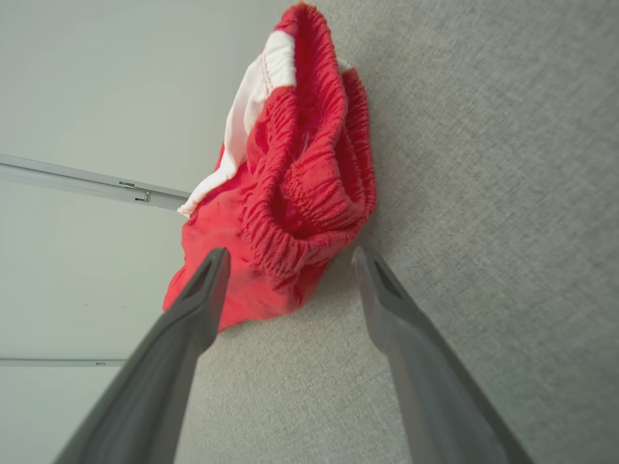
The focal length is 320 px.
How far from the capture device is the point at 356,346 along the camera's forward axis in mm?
143

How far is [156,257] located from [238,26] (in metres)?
0.66

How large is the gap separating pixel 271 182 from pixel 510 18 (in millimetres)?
90

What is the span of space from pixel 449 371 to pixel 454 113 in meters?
0.09

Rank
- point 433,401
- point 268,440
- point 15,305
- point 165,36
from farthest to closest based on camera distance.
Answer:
point 15,305 → point 165,36 → point 268,440 → point 433,401

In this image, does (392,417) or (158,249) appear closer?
(392,417)

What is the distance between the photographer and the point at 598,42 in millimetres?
82

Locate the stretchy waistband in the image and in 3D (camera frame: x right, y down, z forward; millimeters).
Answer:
(307, 187), at (-1, -15, 110)

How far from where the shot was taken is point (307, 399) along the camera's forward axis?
17.0cm

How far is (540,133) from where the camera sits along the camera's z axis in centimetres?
9.2

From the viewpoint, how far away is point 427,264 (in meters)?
0.12

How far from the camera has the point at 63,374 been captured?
1110 mm

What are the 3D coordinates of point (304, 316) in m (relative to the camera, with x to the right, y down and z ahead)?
(-0.003, 0.046, 0.173)

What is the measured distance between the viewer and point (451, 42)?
116mm

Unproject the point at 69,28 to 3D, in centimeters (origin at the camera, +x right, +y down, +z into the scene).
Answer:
(-40.7, -34.7, 49.2)

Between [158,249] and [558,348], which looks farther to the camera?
[158,249]

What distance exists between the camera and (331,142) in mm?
113
